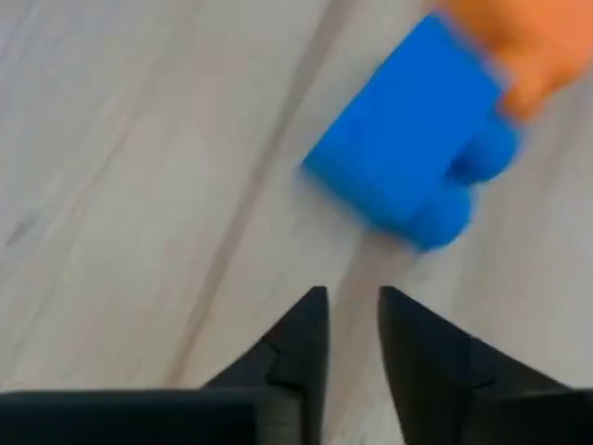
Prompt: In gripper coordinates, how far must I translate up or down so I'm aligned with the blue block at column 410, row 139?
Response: Up: 37 millimeters

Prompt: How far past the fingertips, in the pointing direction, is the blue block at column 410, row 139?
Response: 42 millimeters

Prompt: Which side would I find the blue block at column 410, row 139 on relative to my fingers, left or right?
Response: Right

